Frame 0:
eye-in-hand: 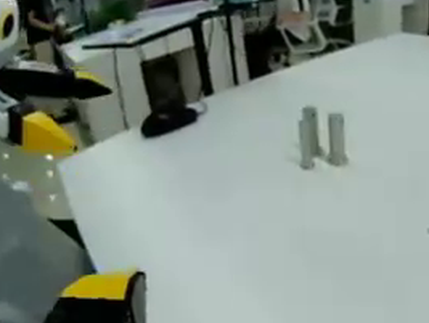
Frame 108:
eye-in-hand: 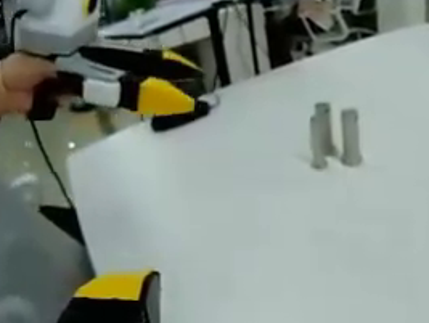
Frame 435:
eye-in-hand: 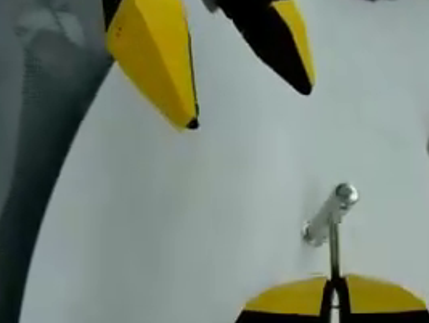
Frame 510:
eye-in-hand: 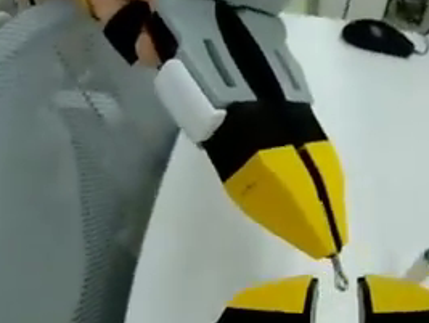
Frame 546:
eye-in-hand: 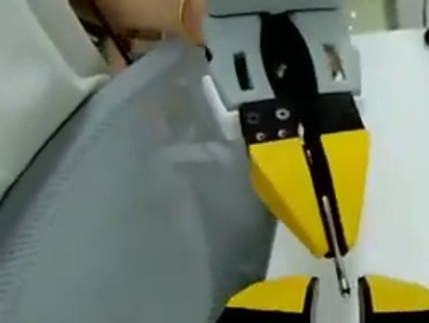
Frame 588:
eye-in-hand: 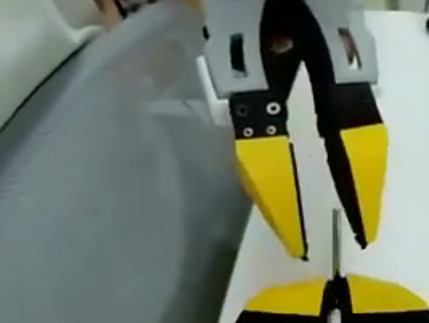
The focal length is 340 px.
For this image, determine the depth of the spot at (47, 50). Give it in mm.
201 mm
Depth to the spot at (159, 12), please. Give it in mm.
259 mm
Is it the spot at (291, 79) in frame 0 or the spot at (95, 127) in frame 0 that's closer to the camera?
The spot at (291, 79) in frame 0
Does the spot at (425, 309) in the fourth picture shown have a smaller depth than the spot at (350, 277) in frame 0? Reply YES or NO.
YES
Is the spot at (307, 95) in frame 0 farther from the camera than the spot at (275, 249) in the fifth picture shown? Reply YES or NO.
YES
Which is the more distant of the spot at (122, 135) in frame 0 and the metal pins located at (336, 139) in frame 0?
The spot at (122, 135) in frame 0
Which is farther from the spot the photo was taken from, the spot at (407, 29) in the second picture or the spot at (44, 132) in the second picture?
The spot at (44, 132) in the second picture
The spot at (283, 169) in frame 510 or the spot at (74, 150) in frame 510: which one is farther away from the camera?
The spot at (74, 150) in frame 510
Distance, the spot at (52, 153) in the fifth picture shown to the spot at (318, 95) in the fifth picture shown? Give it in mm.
180 mm
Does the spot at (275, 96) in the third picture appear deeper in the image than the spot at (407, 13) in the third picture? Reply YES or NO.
NO
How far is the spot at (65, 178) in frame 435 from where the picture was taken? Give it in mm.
234 mm
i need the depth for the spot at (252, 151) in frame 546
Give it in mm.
130 mm
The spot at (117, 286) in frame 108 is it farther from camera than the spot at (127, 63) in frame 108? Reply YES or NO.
NO
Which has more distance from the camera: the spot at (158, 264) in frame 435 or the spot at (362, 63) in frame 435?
The spot at (362, 63) in frame 435
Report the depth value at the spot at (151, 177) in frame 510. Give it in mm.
306 mm
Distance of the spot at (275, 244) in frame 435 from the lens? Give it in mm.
218 mm
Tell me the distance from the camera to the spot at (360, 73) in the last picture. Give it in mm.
135 mm
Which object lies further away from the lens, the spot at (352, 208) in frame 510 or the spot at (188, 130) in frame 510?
The spot at (352, 208) in frame 510
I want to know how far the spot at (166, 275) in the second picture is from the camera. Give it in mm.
302 mm
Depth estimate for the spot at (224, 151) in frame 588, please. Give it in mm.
307 mm
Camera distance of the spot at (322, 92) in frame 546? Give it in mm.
142 mm
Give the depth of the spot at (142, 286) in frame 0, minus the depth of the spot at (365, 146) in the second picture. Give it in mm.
-288 mm
